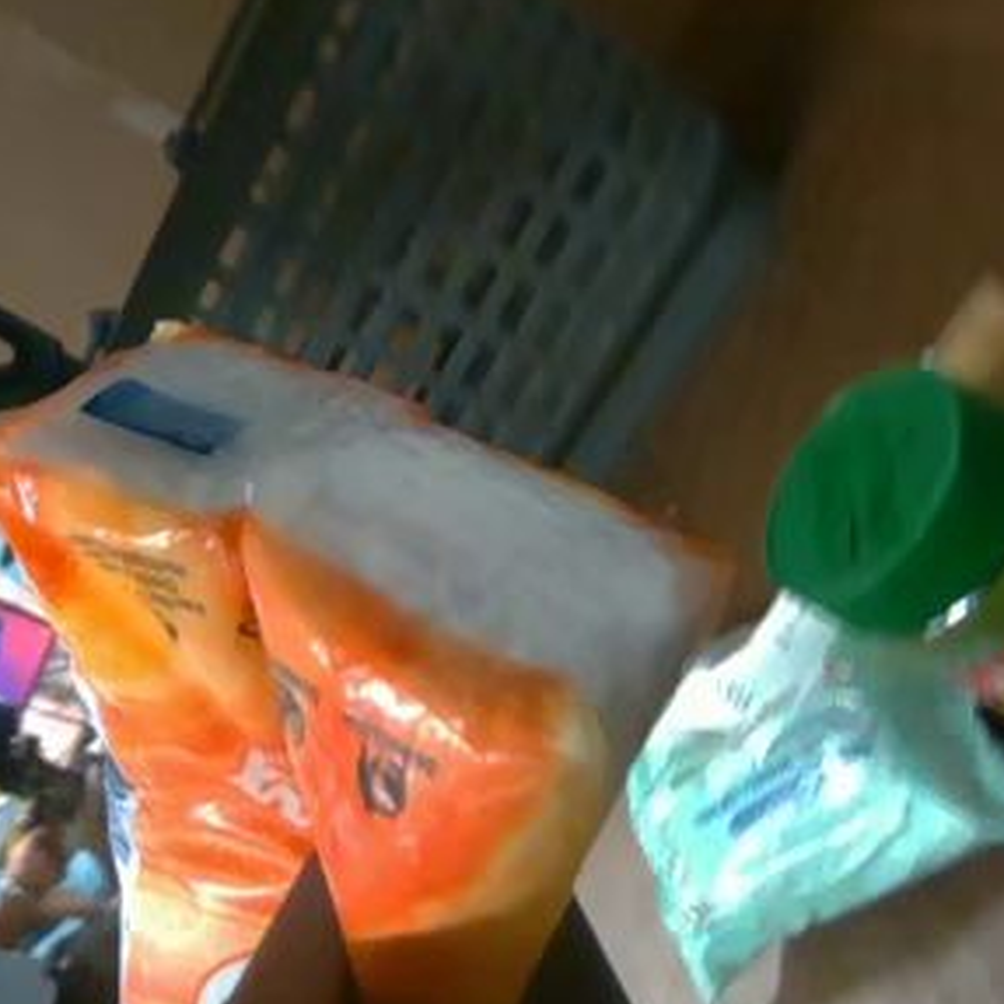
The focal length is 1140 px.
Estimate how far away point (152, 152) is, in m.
0.907
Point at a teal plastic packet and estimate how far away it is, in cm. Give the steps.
Location: (823, 781)
Opposite edges: (743, 635), (876, 897)
Size in pixels = sqrt((876 - 743)^2 + (897 - 635)^2) = 294 px
Real size: about 8.8 cm
Depth = focal length * real size / size in pixels = 1140 * 8.8 / 294 = 34.1 cm
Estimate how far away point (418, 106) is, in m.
0.522
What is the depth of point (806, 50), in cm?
64.4
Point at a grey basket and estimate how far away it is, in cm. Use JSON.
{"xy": [467, 218], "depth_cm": 55.2}
